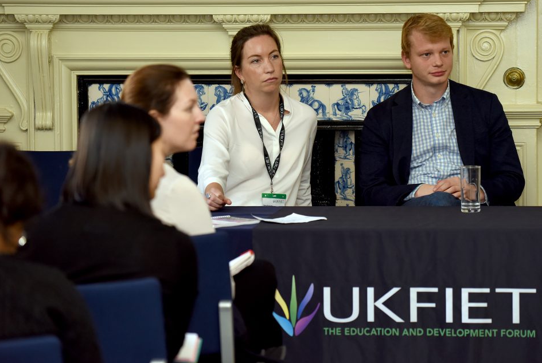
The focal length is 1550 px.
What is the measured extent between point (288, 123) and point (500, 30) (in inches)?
81.0

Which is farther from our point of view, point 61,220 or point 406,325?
point 406,325

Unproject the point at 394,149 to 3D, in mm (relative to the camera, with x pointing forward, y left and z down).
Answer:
(6869, -547, -141)

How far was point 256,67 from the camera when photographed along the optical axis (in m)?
6.89

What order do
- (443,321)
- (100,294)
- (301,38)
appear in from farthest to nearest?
(301,38)
(443,321)
(100,294)

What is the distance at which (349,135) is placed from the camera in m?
8.91

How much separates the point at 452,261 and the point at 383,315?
26cm

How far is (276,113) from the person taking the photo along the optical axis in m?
7.03

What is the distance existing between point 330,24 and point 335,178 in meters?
0.89

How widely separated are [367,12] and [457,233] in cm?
404

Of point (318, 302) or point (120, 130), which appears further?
point (318, 302)

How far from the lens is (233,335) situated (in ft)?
11.4

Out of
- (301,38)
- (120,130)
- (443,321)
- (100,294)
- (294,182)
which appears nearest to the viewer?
(100,294)

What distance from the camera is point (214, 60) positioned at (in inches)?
342

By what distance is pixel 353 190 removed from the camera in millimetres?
8884

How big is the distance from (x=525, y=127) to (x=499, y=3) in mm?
692

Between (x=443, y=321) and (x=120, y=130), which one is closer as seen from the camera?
(x=120, y=130)

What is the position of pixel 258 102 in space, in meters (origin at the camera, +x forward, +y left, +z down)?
(6.96, 0.05, -0.36)

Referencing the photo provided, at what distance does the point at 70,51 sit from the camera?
8.81m

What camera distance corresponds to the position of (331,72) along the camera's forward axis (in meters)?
8.70

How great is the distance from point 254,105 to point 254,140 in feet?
0.63

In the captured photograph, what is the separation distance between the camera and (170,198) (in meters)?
3.74

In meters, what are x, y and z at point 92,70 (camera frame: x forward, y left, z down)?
(8.81, 1.02, -0.63)
